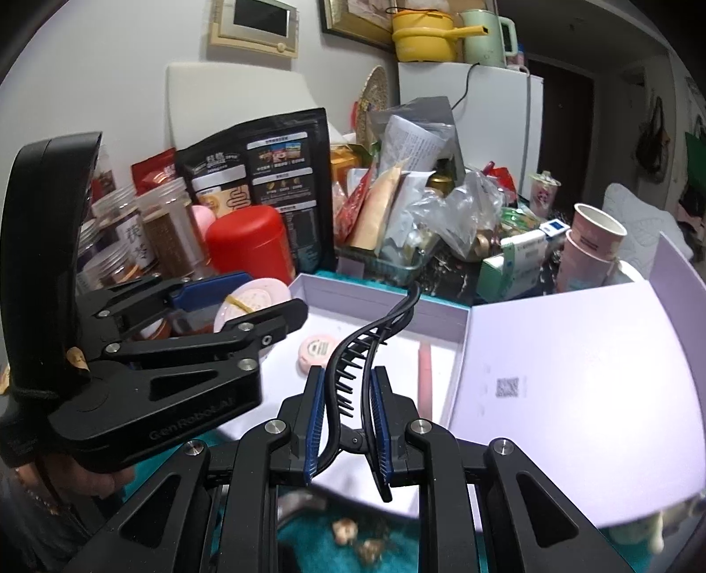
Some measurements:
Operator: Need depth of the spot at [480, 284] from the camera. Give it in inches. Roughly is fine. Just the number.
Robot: 15
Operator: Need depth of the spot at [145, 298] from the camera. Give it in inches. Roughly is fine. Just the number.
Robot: 5
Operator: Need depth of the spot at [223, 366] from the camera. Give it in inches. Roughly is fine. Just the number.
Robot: 3
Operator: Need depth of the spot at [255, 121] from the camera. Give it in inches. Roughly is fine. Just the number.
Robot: 13
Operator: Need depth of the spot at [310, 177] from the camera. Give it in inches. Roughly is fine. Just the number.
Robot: 14
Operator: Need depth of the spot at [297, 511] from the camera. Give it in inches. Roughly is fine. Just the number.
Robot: 6
